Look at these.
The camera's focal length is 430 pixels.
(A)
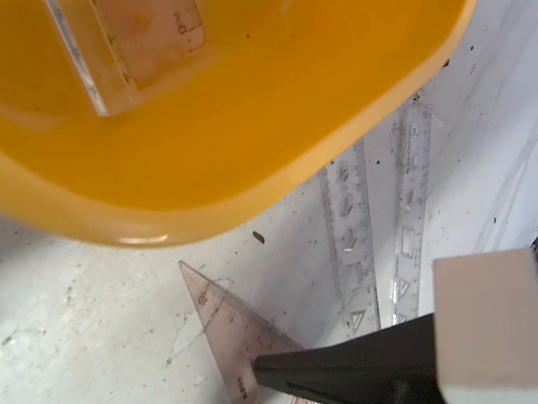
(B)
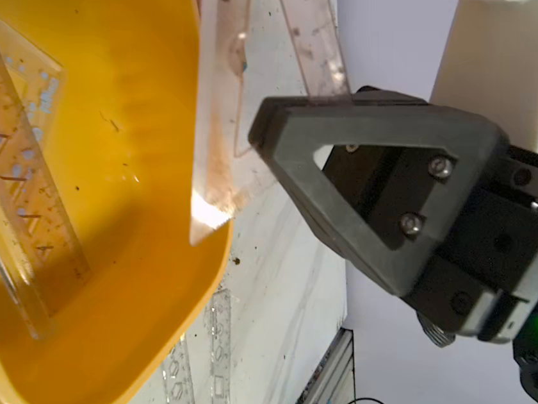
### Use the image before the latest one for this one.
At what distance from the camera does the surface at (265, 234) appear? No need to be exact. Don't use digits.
Nineteen centimetres.

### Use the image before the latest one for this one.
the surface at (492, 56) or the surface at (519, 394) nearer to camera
The surface at (519, 394).

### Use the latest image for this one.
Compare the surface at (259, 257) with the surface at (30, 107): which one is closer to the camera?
The surface at (30, 107).

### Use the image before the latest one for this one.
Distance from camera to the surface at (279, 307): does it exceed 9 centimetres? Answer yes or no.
Yes.

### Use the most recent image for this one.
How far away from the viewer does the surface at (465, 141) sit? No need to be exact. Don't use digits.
Sixteen centimetres.

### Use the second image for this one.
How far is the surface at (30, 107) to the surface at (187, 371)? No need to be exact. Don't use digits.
Twenty-two centimetres.

